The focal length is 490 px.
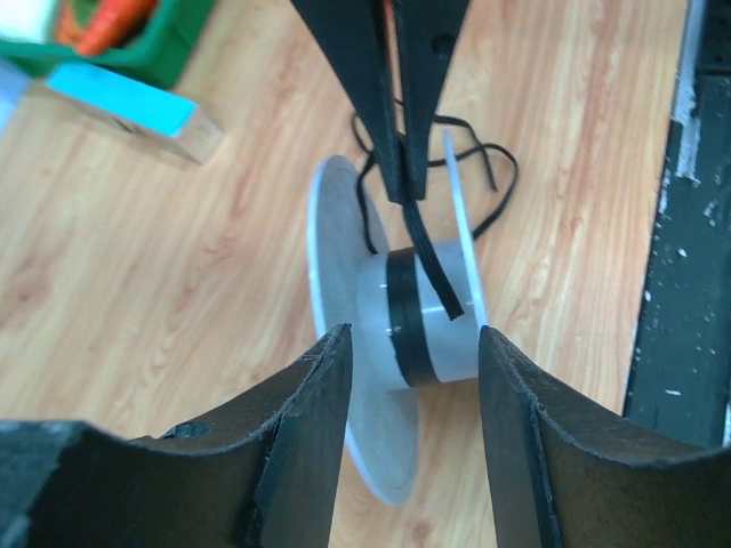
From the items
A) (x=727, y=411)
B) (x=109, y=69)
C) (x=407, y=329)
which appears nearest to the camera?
(x=407, y=329)

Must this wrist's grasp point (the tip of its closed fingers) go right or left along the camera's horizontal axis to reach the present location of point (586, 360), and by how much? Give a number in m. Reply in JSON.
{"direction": "right", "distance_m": 0.147}

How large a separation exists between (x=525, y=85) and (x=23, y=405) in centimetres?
53.9

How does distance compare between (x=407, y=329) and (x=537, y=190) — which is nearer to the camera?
(x=407, y=329)

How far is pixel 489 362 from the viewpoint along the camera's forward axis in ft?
0.397

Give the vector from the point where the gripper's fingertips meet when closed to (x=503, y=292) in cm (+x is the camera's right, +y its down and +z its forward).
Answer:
(9.4, -0.4, 23.2)

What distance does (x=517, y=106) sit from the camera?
0.434 m

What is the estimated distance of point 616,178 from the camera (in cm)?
38.5

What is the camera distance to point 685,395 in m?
0.315

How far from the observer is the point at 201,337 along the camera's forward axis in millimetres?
444

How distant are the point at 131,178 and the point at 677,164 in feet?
1.691

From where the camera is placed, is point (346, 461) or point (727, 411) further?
point (346, 461)

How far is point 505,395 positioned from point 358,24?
10.9 centimetres

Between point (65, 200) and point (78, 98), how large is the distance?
10.5 cm

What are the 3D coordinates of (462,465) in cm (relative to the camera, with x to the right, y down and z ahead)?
(6.9, 13.7, 34.6)

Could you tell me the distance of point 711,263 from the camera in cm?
33.8

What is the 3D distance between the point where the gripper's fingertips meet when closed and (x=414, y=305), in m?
0.103

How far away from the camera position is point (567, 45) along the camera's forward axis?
0.443 metres

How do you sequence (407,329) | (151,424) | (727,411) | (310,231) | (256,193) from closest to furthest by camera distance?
(310,231), (407,329), (727,411), (151,424), (256,193)

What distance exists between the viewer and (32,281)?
52.2cm

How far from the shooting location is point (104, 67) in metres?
0.532

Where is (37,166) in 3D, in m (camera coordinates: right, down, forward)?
(-0.358, -0.118, 0.580)

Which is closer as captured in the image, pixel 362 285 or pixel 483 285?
pixel 362 285

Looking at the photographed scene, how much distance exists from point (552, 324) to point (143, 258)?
1.242 feet

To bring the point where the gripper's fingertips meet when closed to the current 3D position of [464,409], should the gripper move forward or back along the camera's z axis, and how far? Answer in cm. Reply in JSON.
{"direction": "forward", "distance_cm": 21.0}

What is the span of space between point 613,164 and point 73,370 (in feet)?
1.659

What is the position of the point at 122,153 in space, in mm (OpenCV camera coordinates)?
(-254, -127, 550)
